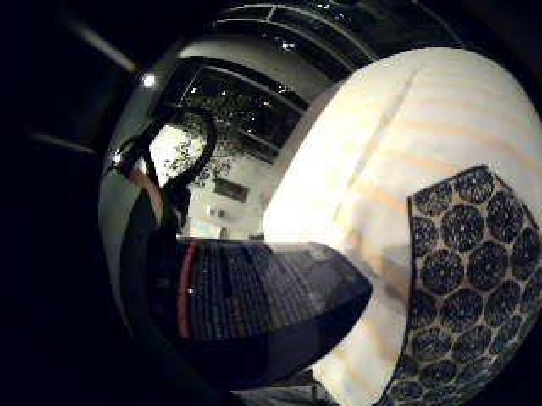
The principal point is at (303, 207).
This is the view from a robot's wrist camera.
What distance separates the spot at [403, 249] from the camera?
4.2 inches
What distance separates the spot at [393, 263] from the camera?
4.3 inches
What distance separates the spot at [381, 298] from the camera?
4.0 inches
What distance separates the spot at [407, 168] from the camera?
5.2 inches
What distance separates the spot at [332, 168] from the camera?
11.1 inches
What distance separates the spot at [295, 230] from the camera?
12.1 inches
